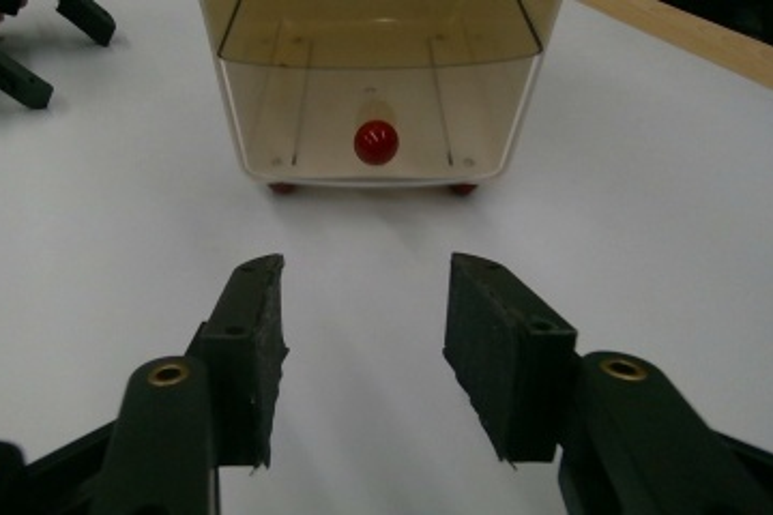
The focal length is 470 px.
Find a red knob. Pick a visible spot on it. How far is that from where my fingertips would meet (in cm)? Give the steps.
Where the fingertips would meet: pixel (362, 293), depth ~ 11.2 cm
Red knob: pixel (376, 140), depth ~ 19.5 cm
Forward = object depth - fingertip depth = 19.5 - 11.2 = 8.3 cm
Right of the fingertips ~ 1.3 cm
Down from the fingertips ~ -5.8 cm
Straight-line distance = sqrt(forward**2 + right**2 + down**2) = sqrt(8.3**2 + 1.3**2 + (-5.8)**2) = 10.2 cm
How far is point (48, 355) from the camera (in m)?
0.193
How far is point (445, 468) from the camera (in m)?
0.161
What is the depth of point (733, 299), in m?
0.198
